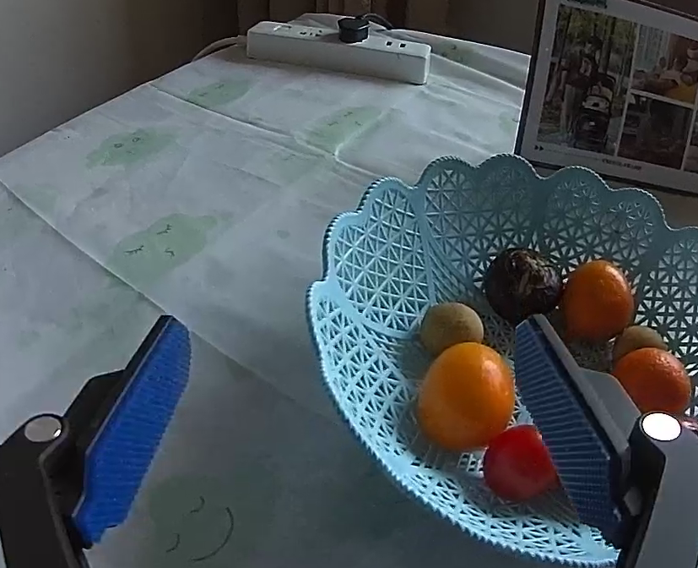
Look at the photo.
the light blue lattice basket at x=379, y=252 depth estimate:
23.8 cm
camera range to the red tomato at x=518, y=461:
16.8 cm
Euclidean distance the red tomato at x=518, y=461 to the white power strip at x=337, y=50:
41.8 cm
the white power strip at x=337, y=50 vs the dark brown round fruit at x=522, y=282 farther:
the white power strip
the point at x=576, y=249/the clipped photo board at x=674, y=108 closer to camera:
the point at x=576, y=249
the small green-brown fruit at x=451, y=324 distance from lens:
22.1 cm
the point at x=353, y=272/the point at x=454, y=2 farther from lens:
the point at x=454, y=2
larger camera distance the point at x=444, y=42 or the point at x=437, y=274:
the point at x=444, y=42
